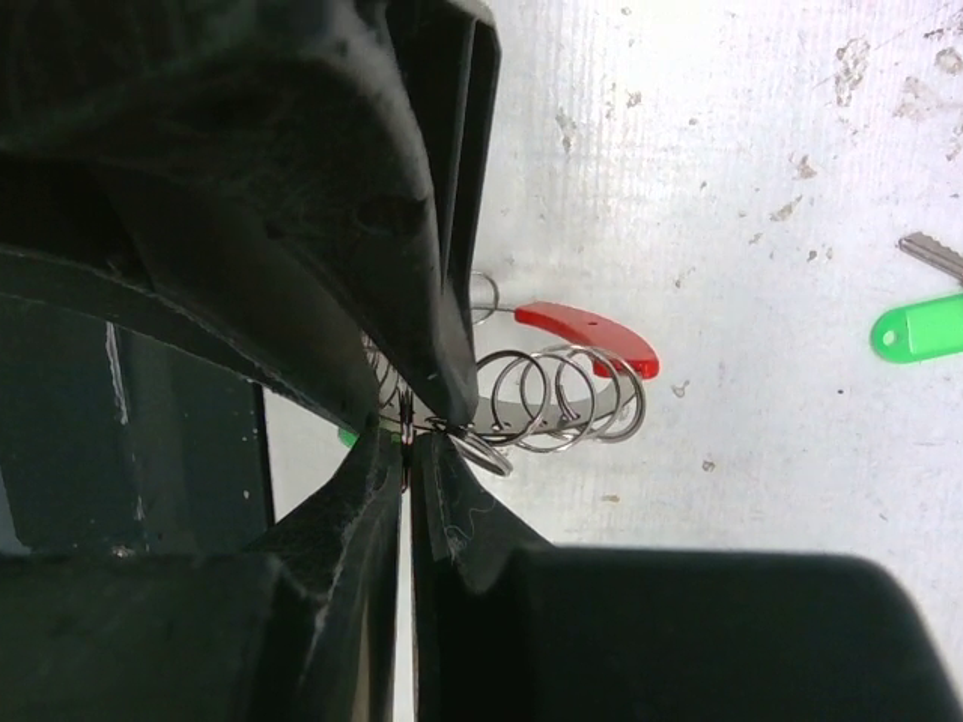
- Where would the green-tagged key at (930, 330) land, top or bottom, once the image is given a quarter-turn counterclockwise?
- top
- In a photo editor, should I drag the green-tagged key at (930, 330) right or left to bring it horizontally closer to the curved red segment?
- left
